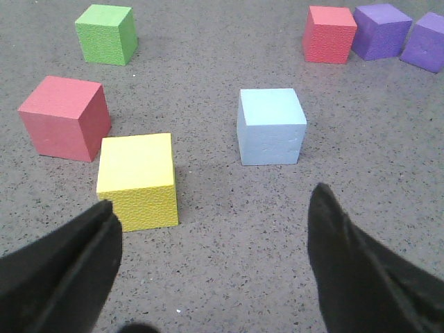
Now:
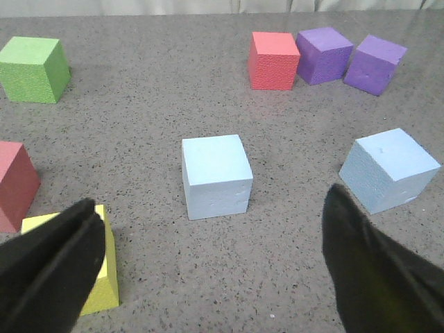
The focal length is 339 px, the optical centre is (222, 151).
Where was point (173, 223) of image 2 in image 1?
[227, 166]
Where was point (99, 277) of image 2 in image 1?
[166, 185]
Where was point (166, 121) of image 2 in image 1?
[222, 84]
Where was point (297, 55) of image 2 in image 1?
[354, 26]
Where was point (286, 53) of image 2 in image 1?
[343, 24]
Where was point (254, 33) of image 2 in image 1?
[311, 7]
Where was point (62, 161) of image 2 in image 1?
[130, 111]
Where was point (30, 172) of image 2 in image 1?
[105, 112]
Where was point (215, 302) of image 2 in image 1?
[265, 232]
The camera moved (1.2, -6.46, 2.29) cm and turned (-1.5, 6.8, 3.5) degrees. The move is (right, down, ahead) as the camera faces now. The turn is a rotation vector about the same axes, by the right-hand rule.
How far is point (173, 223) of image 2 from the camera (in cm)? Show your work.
In image 1: (227, 166)
Lens distortion: small
Without the rotation = (227, 166) rotated by (1.5, -6.8, -3.5) degrees = (187, 158)
Parallax in y = 158 - 223 = -65 px
Pixels from centre = 158 - 151 = 7 px
Depth = (focal length * move down - pixels from centre * move ahead) / parallax = (339 * (-6.46) - 7 * 2.29) / (-65) = (-2189.94 - 16.03) / (-65) = -2205.97 / (-65) = 33.9 cm
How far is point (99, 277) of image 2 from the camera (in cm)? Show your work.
In image 1: (166, 185)
Lens distortion: small
Without the rotation = (166, 185) rotated by (1.5, -6.8, -3.5) degrees = (126, 182)
Parallax in y = 182 - 277 = -95 px
Pixels from centre = 182 - 151 = 31 px
Depth = (focal length * move down - pixels from centre * move ahead) / parallax = (339 * (-6.46) - 31 * 2.29) / (-95) = (-2189.94 - 70.99) / (-95) = -2260.93 / (-95) = 23.8 cm
